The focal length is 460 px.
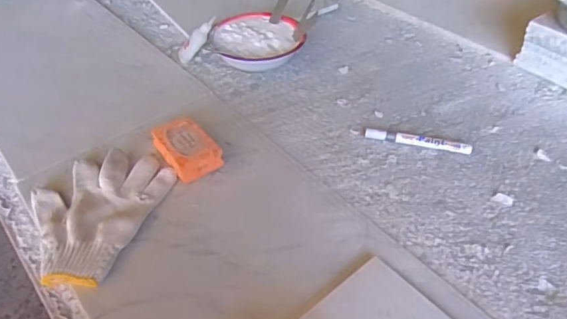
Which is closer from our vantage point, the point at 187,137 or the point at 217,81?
the point at 187,137

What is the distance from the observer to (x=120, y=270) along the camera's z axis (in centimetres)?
48.8

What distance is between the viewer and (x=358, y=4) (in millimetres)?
981

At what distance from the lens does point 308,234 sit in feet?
1.716

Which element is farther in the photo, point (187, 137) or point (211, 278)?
point (187, 137)

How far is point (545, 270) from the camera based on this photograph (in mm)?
500

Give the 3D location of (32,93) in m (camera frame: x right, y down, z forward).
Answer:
(-0.407, -0.107, 0.735)

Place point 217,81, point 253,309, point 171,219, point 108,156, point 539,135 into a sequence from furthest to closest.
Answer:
point 217,81 → point 539,135 → point 108,156 → point 171,219 → point 253,309

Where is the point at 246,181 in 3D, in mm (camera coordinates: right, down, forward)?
(-48, 29, 585)

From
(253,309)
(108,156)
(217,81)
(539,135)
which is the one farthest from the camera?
(217,81)

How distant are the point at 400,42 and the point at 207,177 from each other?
1.608 ft

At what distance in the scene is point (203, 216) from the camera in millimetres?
543

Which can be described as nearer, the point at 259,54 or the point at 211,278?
the point at 211,278

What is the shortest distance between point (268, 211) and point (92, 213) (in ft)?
0.680

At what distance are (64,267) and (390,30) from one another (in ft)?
2.340

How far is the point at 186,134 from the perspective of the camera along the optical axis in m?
0.609

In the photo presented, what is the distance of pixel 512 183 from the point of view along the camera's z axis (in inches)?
23.45

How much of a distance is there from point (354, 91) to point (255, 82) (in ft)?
0.546

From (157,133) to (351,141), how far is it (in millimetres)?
272

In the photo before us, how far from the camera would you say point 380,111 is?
70.6cm

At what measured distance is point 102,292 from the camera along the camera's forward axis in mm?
469

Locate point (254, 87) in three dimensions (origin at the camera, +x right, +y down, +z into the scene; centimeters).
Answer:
(-4.8, -12.0, 75.9)

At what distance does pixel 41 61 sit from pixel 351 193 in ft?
1.951
